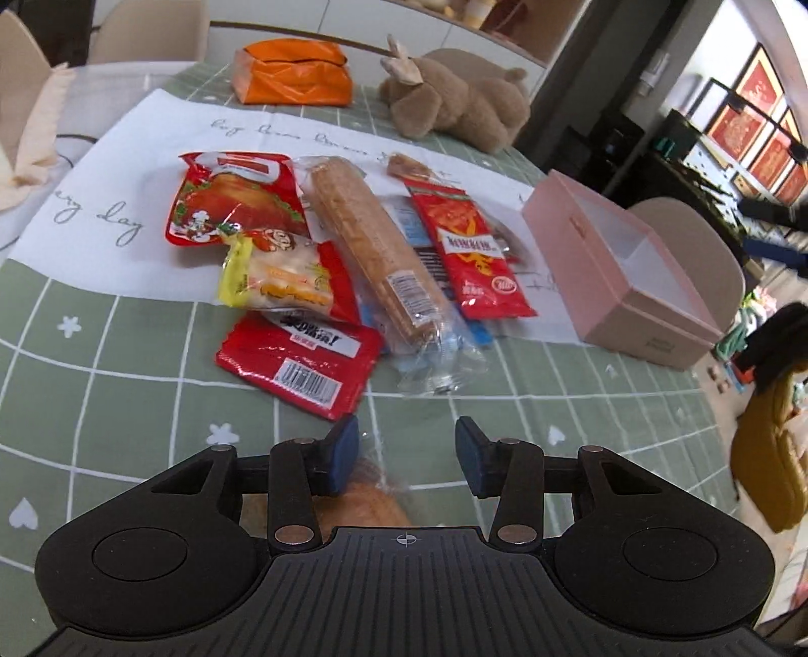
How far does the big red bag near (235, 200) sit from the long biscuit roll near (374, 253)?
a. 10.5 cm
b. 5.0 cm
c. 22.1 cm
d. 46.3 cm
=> a.
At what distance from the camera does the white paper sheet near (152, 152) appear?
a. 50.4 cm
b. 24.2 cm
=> b.
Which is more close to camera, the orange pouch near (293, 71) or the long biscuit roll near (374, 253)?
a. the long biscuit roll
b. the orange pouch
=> a.
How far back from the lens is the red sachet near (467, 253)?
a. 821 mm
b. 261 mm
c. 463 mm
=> b.
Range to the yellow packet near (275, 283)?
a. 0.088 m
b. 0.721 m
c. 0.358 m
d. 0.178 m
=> d.
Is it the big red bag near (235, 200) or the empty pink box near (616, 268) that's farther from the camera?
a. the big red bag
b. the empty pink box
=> b.
